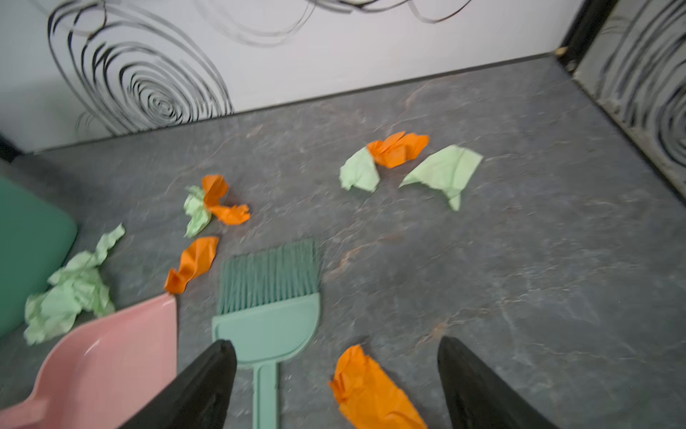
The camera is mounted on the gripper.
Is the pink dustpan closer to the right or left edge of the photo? Left.
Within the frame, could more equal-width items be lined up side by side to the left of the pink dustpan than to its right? No.
